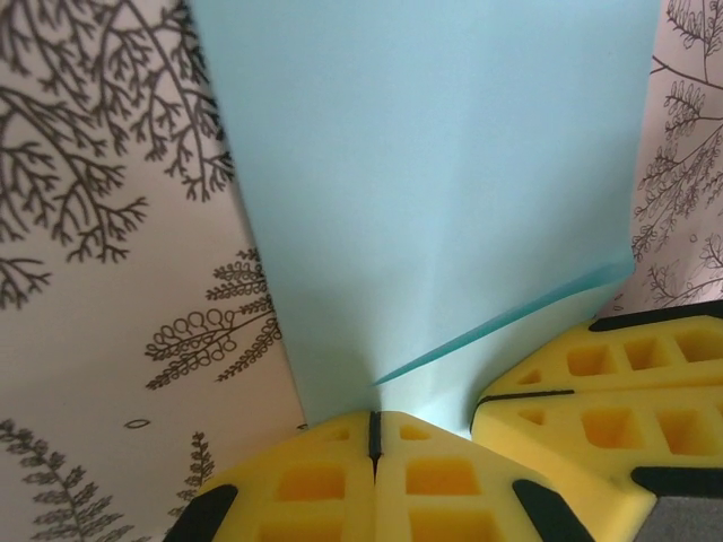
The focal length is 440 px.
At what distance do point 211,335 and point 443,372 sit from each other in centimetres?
5.3

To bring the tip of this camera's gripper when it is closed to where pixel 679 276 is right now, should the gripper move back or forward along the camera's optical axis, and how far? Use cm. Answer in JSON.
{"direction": "forward", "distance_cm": 5.2}

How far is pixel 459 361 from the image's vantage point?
100 millimetres

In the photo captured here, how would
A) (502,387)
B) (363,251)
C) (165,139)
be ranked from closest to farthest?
(165,139)
(363,251)
(502,387)

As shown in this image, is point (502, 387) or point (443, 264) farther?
point (502, 387)

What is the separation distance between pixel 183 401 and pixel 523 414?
72 millimetres

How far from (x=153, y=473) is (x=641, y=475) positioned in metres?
0.08

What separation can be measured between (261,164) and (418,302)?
0.136 ft

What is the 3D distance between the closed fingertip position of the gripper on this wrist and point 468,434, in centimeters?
3.2

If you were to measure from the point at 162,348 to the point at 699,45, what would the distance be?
13.3 centimetres

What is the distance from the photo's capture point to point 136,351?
63 millimetres

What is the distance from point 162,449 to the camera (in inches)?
2.79

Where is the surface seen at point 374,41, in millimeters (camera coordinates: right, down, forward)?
(1, -33, 63)

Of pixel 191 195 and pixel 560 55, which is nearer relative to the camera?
pixel 191 195

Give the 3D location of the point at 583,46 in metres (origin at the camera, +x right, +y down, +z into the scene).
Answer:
(0.042, -0.044, 0.085)

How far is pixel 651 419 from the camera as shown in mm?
85

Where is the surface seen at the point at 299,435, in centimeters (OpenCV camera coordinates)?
(-1.2, 2.9, 7.9)

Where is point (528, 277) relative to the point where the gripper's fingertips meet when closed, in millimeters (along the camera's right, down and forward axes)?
(36, -33, 8)

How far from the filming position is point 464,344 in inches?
3.90

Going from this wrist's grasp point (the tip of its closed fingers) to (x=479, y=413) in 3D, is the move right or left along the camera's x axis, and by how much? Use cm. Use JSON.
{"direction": "right", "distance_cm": 2.6}

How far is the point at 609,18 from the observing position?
8.5cm

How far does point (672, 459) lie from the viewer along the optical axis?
0.08 metres

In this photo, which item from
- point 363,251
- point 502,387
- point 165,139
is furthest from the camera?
point 502,387

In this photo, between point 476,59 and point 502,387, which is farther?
point 502,387

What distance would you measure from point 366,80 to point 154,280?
0.04 meters

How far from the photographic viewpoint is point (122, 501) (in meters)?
0.07

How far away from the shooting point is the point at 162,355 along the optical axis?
0.213ft
